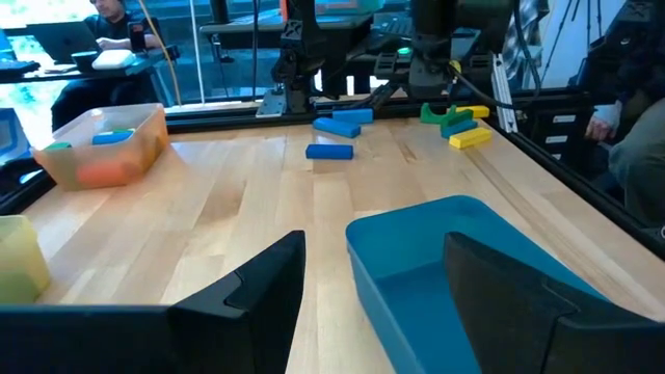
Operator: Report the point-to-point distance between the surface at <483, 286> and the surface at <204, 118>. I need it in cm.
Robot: ~68.1 centimetres
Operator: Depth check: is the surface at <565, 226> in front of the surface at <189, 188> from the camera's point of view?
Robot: Yes
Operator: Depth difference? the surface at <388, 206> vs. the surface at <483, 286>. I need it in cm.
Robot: ~33.6 centimetres
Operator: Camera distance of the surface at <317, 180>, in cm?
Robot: ~47.5 centimetres
